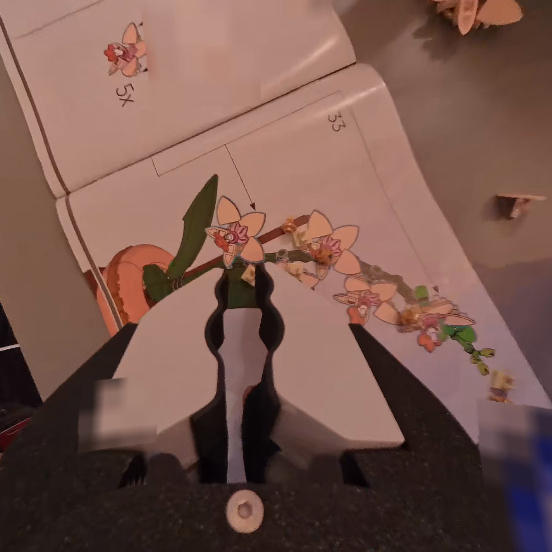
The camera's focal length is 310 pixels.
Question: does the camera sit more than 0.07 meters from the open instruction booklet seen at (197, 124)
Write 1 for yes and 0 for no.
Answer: 1

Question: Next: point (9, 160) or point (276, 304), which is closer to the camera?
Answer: point (276, 304)

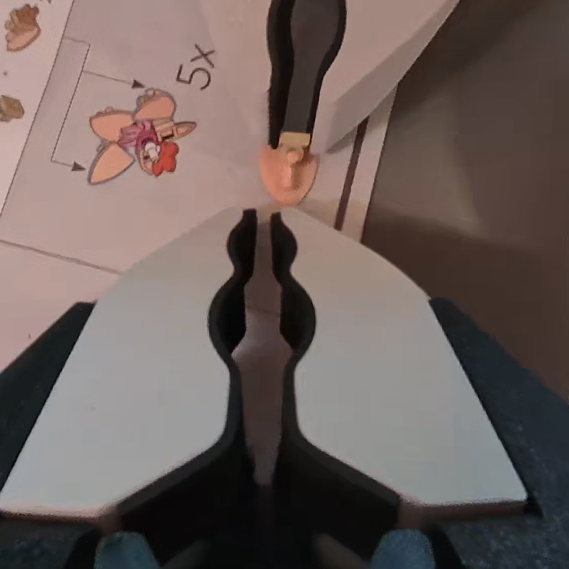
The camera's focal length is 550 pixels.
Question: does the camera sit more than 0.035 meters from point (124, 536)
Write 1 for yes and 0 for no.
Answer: 1

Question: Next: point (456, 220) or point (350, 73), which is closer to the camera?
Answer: point (350, 73)

